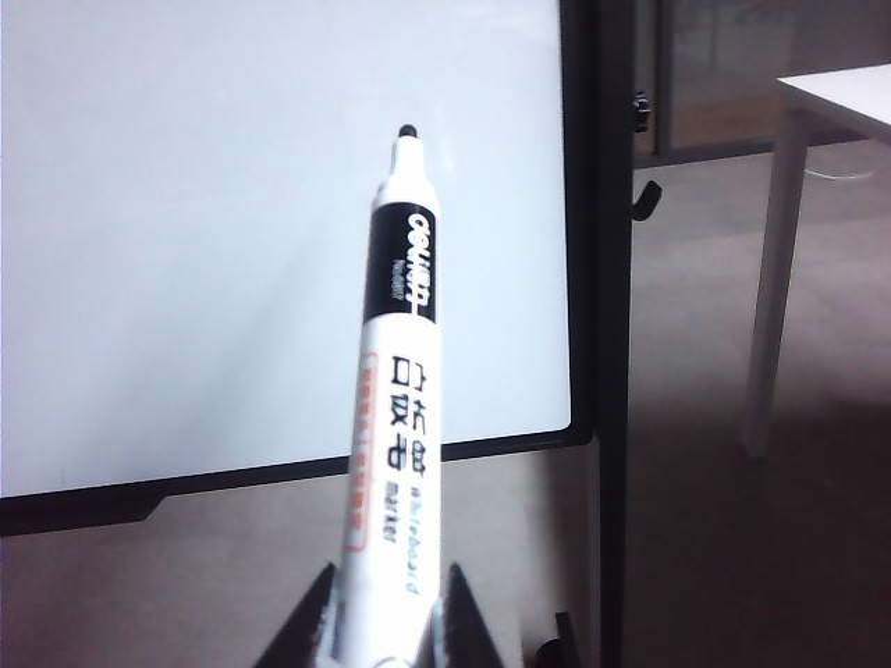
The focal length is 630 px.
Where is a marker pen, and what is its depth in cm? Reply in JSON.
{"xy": [391, 536], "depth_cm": 9.0}
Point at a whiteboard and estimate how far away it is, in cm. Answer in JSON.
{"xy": [196, 146], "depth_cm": 35.9}
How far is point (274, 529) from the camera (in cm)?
138.3
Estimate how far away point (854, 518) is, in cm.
121.4
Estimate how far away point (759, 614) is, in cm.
107.6
